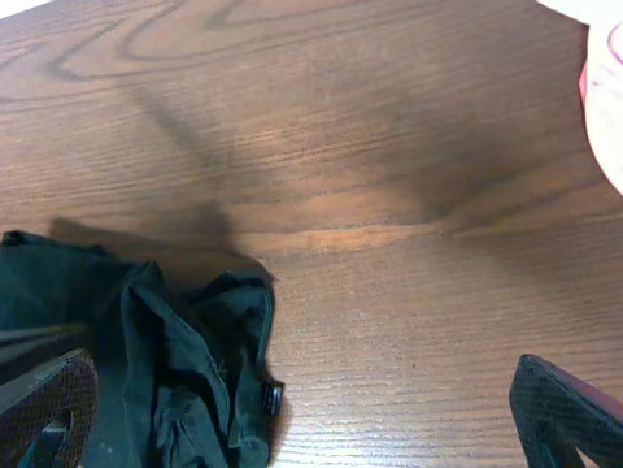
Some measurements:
Give me the depth of the point at (277,224). Round it. -> about 0.33 metres
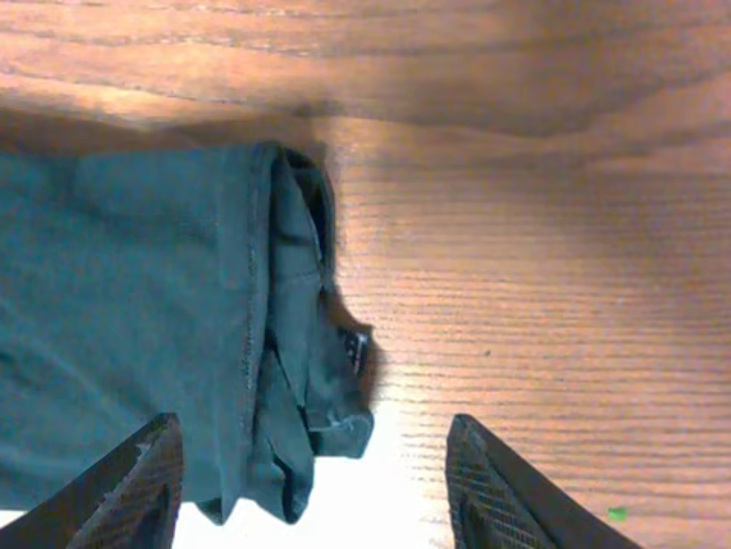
Give me the depth of the point at (629,500). Round it. -> about 0.23 metres
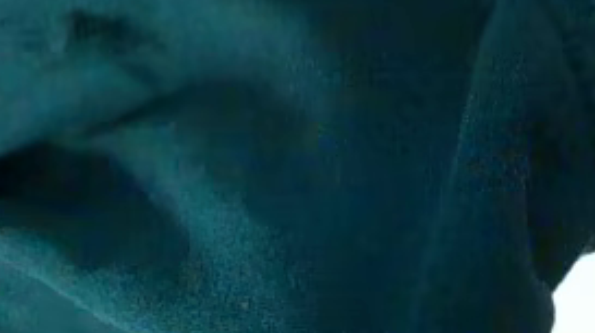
Give me the depth of the point at (572,323). Round it. -> about 0.18 metres
